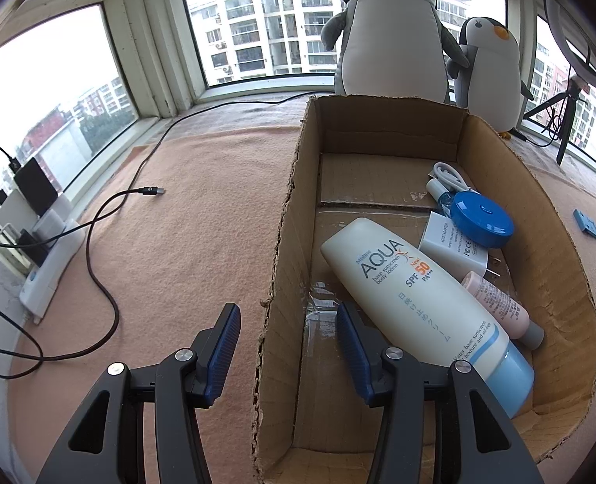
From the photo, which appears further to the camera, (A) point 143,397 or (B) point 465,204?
(B) point 465,204

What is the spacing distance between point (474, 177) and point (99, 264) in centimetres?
37.4

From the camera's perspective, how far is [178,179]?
24.1 cm

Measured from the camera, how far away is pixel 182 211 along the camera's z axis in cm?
20.5

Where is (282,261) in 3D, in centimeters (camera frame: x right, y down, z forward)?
(-0.6, 0.7, 9.0)

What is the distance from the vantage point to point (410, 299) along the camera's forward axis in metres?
0.100

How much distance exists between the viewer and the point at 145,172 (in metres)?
0.266

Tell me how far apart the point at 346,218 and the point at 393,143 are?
10.8cm

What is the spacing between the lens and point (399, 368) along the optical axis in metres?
0.067

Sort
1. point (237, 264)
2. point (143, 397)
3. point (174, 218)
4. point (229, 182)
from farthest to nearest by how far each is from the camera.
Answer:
point (229, 182), point (174, 218), point (237, 264), point (143, 397)

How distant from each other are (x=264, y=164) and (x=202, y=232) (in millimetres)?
98

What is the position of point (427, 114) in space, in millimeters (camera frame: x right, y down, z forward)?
(125, -123, 184)

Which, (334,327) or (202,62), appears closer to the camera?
(334,327)

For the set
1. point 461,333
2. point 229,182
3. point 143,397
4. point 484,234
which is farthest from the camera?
point 229,182

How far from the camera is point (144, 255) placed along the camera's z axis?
0.176 metres

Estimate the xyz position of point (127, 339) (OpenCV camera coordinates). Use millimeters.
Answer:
(-120, 68, 129)

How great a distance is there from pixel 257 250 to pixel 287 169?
9.7cm

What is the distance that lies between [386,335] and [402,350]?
0.030m

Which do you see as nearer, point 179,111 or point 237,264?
point 237,264

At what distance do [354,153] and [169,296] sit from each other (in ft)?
0.682

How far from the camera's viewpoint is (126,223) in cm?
20.6

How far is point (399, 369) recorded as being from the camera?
2.62 inches

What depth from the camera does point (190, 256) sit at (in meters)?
0.170
